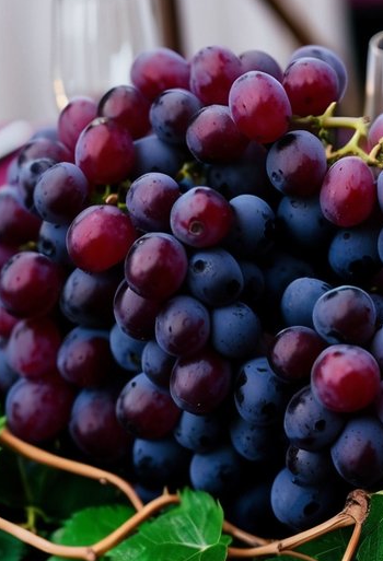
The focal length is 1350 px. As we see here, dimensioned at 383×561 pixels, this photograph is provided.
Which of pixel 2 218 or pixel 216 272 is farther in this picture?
pixel 2 218

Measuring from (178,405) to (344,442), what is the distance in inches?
3.6

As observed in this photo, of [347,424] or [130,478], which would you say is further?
[130,478]

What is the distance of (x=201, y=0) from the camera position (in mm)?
2572

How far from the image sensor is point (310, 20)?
2.97 meters

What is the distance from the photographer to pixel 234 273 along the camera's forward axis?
66 cm

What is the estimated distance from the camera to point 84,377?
2.42ft

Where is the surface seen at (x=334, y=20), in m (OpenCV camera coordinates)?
(0.33, -0.60, 3.08)

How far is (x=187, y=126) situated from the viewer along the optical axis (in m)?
0.71

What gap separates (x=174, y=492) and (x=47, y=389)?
0.09 meters

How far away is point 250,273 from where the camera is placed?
26.9 inches

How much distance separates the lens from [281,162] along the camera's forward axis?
0.67m

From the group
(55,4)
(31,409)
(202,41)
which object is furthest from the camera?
(202,41)

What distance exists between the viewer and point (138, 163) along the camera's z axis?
723mm

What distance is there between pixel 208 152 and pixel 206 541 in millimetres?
195

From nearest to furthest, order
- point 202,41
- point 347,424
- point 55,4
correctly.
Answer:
point 347,424, point 55,4, point 202,41

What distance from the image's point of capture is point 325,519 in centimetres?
68

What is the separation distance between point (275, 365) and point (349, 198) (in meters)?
0.09

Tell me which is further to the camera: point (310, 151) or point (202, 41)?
point (202, 41)

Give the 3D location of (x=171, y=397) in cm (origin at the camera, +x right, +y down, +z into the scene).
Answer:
(-1, 6, 70)

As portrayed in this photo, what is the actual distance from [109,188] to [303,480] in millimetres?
193

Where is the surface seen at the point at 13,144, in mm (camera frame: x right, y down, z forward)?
(-185, -142, 1413)
